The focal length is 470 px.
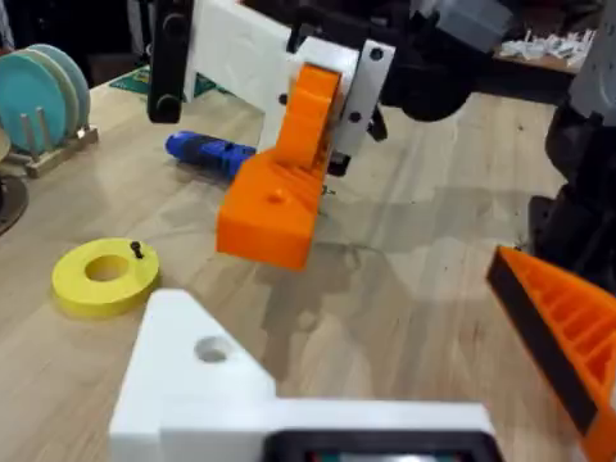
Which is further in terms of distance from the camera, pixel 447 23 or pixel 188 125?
pixel 188 125

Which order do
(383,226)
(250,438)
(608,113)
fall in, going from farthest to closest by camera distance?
1. (383,226)
2. (608,113)
3. (250,438)

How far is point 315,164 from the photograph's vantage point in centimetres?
22.4

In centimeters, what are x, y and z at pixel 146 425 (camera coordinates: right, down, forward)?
(-4.0, 4.8, 11.2)

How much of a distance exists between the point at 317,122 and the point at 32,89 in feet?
1.537

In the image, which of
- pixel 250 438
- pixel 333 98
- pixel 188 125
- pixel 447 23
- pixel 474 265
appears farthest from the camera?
pixel 188 125

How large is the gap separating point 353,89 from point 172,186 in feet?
1.028

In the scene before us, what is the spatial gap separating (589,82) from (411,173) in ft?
0.858

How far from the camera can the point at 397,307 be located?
1.344 ft

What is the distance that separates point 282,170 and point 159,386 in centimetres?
12.3

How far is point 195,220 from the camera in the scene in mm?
488

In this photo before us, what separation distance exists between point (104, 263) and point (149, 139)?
0.934 feet

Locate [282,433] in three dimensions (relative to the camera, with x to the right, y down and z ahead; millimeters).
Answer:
(-5, 43, 99)

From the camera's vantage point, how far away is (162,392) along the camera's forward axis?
0.116 meters

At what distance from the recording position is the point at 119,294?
0.367 m

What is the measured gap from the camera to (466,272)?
458mm

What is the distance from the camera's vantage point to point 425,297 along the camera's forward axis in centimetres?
42.4

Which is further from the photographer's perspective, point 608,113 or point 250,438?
point 608,113

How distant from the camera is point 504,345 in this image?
15.15 inches

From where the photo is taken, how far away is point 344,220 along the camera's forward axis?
51.4 cm

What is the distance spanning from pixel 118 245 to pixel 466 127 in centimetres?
57.5

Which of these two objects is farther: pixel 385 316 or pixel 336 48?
pixel 385 316

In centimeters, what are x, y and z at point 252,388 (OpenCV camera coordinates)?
(-1.5, 4.1, 12.1)
